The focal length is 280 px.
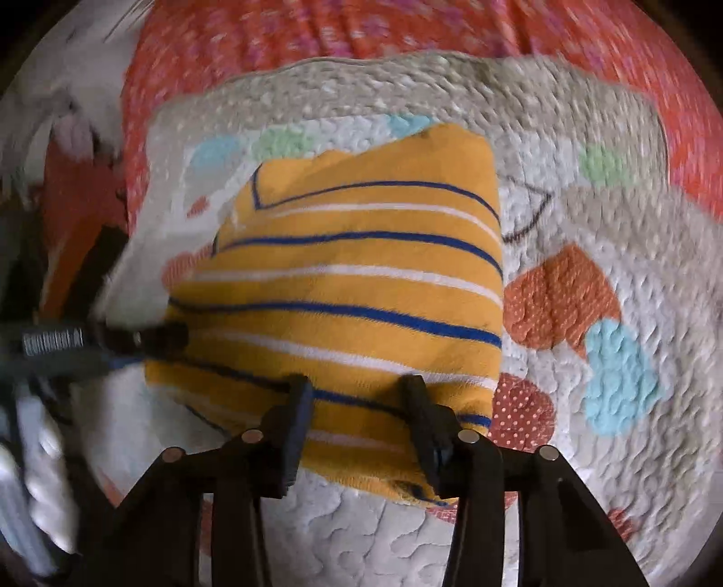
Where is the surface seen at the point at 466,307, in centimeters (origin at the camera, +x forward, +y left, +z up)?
(11.2, -4.7, 0.1)

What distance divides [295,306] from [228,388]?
0.054 metres

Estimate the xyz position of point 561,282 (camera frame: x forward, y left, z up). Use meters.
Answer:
(0.172, -0.157, 0.021)

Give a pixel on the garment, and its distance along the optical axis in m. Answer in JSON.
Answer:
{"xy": [362, 289], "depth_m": 0.117}

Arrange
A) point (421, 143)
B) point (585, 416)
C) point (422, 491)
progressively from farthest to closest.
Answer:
point (421, 143), point (585, 416), point (422, 491)

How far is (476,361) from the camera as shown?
0.108 metres

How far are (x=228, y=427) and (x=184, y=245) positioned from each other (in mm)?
270

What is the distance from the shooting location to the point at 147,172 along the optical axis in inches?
14.44

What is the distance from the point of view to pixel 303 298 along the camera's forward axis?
12.2 cm

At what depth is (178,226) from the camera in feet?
1.071

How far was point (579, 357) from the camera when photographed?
142 millimetres

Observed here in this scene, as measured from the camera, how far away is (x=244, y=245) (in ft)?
0.509

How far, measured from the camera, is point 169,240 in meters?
0.316

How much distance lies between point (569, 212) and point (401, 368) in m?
0.248

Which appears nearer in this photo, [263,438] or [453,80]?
[263,438]

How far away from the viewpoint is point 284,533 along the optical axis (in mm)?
113

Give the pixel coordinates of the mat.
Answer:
(588, 452)

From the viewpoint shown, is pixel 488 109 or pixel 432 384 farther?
pixel 488 109
